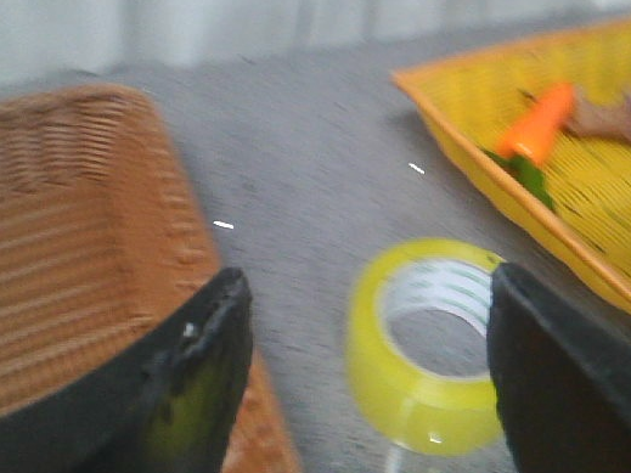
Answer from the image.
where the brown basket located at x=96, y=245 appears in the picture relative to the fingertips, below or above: above
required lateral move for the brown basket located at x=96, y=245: left
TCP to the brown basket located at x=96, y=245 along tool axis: 9 inches
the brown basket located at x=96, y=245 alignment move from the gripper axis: 6 inches to the left; 4 inches down
